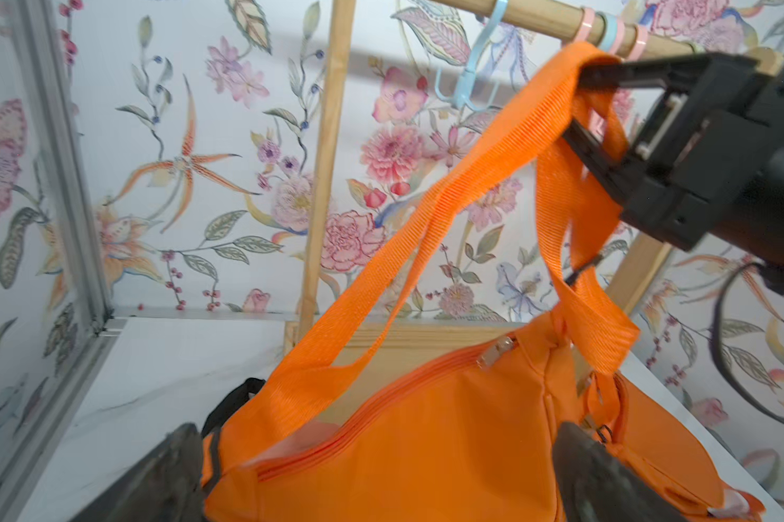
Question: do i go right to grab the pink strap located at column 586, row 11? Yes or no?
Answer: yes

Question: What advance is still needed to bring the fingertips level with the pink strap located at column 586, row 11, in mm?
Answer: Close to 344 millimeters.

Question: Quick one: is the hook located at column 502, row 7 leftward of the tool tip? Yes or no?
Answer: no

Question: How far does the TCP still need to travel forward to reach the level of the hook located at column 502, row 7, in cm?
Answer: 31 centimeters or so.

